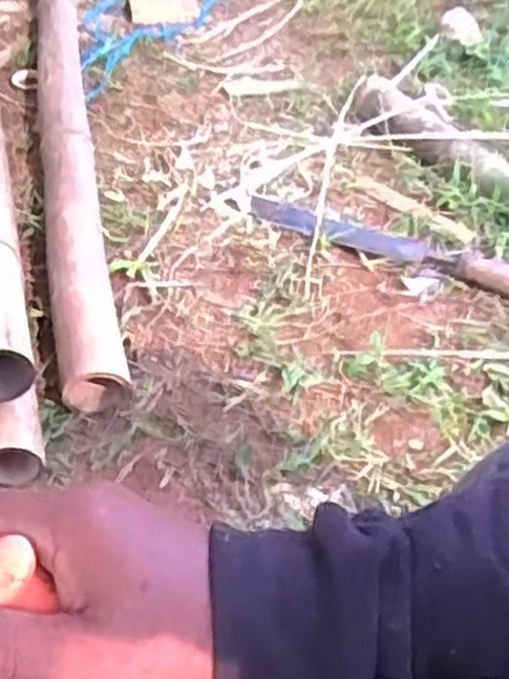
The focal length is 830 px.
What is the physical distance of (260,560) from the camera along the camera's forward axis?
30.3 centimetres

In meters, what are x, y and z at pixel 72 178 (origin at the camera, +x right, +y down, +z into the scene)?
(-0.228, -0.201, 1.033)

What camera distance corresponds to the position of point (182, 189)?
3.871 ft

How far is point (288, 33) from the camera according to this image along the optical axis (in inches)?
63.40

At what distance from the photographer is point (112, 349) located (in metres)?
0.835

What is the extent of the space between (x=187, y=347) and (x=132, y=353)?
0.202ft

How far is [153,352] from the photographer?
3.008 ft

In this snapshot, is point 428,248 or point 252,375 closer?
point 252,375

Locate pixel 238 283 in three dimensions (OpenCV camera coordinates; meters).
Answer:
(-0.020, -0.069, 1.036)

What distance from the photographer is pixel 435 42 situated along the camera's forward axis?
1.551 meters

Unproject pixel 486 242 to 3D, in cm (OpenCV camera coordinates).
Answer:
(31.3, -13.0, 112.5)

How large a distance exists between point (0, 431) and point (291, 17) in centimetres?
118.0

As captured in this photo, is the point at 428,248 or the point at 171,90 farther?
the point at 171,90

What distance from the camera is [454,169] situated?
1.200m

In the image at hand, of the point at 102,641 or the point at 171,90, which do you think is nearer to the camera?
the point at 102,641

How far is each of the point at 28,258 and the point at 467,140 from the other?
0.665 metres

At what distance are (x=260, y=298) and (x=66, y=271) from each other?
9.11 inches

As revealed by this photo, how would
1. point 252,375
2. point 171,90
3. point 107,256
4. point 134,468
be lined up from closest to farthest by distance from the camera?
point 134,468 < point 252,375 < point 107,256 < point 171,90

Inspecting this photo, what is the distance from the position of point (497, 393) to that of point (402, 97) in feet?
2.028

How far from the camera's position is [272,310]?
3.234 feet

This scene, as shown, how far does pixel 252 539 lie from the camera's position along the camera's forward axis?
12.28 inches

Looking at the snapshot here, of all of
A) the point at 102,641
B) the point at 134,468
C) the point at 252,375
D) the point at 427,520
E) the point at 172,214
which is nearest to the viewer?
the point at 102,641

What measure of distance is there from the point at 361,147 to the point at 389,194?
13.2 centimetres
